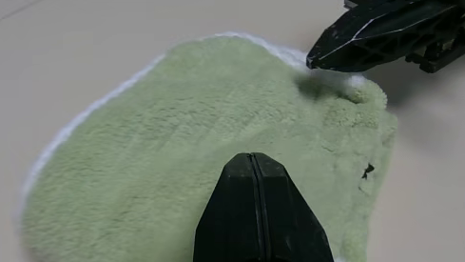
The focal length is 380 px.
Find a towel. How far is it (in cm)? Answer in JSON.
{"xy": [121, 187], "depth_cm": 14.9}
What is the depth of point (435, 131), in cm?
24.2
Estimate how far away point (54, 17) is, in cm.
38.4
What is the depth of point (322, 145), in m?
0.171
